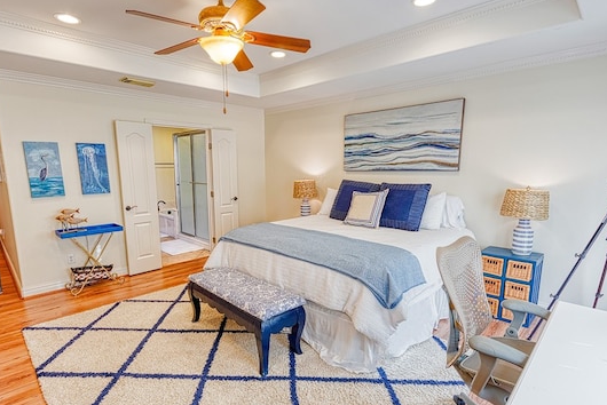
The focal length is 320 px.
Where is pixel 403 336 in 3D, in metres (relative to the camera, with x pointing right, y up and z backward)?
(0.74, -1.01, -2.42)

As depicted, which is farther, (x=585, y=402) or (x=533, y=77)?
(x=533, y=77)

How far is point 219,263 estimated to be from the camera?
123 inches

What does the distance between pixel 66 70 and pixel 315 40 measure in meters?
2.45

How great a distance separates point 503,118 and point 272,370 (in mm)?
3110

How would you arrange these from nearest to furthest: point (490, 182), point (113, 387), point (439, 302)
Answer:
point (113, 387) < point (439, 302) < point (490, 182)

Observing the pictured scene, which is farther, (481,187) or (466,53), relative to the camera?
(481,187)

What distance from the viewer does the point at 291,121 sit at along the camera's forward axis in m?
5.16

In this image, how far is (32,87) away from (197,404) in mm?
3553

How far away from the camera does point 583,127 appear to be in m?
2.90

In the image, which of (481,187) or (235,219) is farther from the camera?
(235,219)

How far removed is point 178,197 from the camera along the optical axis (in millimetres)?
6317

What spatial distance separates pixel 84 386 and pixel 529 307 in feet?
8.71

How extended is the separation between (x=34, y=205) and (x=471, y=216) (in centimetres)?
469

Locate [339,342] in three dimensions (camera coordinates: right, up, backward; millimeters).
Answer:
(258, -1031, -2341)

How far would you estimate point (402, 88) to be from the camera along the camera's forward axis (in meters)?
3.90

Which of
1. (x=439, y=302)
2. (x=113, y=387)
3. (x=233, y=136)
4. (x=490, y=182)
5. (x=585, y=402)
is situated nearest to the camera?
(x=585, y=402)

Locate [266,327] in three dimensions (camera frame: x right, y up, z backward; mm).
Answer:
(-254, -841, -2113)

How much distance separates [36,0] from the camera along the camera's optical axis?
2.31m

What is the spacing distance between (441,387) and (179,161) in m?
5.60

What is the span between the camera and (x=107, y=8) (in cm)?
246

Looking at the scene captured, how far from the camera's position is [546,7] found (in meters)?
2.41

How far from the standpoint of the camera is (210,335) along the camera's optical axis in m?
2.62
